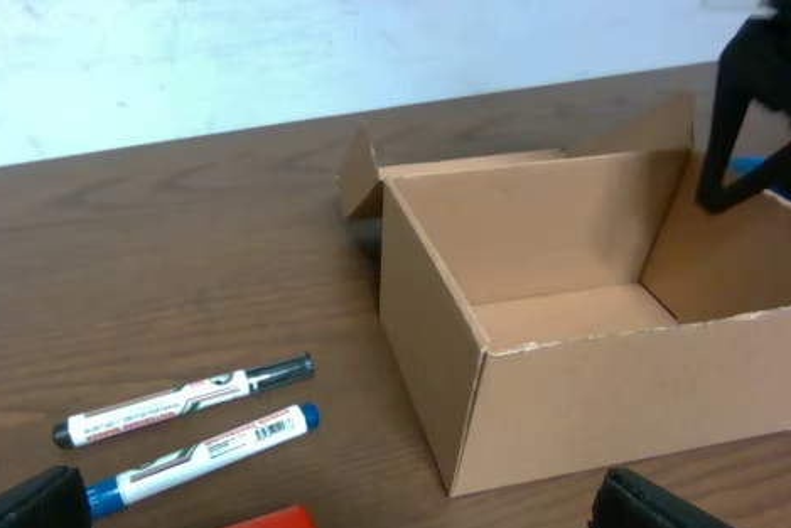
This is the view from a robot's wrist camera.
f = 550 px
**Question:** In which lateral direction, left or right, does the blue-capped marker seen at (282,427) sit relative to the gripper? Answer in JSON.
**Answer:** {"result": "left"}

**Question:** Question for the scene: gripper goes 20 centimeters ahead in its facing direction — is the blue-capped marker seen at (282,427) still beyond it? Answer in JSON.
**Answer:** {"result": false}

